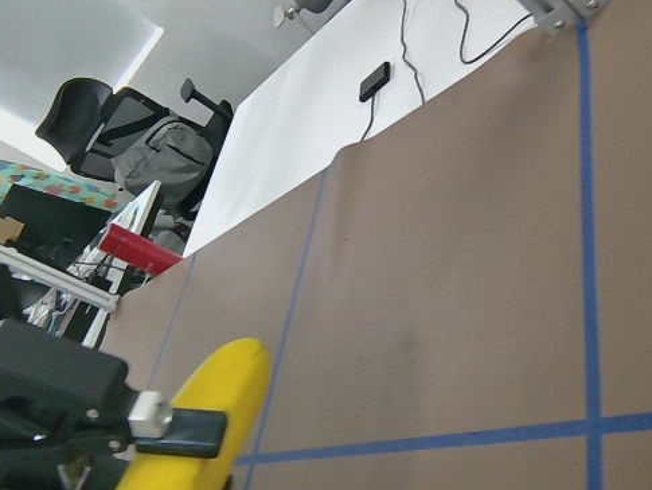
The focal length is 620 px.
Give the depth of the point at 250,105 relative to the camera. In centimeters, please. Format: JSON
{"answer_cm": 173.0}
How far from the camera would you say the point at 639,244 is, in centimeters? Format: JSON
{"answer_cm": 41.2}
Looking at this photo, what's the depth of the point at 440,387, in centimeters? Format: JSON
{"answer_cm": 50.1}
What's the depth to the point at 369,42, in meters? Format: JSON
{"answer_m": 1.252}
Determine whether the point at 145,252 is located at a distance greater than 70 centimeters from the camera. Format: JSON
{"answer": true}
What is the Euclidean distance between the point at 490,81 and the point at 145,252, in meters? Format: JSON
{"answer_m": 0.913}
